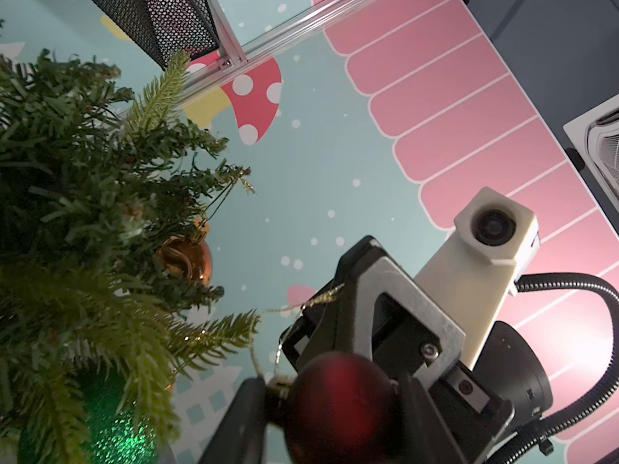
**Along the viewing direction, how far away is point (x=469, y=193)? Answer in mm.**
685

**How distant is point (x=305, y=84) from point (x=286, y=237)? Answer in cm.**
29.1

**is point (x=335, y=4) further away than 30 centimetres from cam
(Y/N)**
Y

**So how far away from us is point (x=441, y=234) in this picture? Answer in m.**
0.698

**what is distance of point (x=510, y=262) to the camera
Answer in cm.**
19.1

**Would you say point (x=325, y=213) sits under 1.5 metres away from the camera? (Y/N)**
Y

